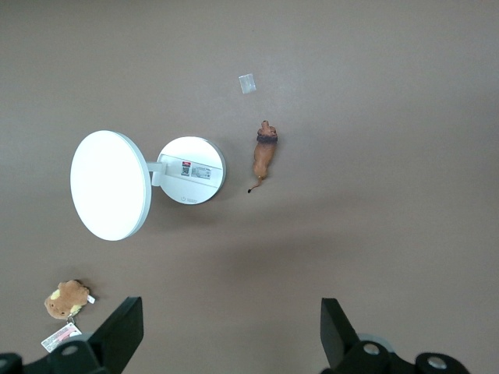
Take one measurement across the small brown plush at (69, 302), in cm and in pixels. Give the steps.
Real size ~ 5.7 cm
Edge pixels: (57, 290), (78, 311)
Size in the image = sqrt((78 - 57)**2 + (311 - 290)**2) = 30 px
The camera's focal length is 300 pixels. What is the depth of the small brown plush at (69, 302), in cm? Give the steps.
Distance from the camera = focal length * real size / size in the image = 300 * 5.7 / 30 = 57.0 cm
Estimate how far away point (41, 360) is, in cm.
10.7
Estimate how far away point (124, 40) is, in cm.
52.1
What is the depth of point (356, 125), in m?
0.52
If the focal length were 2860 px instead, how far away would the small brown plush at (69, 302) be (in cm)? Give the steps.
Distance from the camera = focal length * real size / size in the image = 2860 * 5.7 / 30 = 543.4 cm
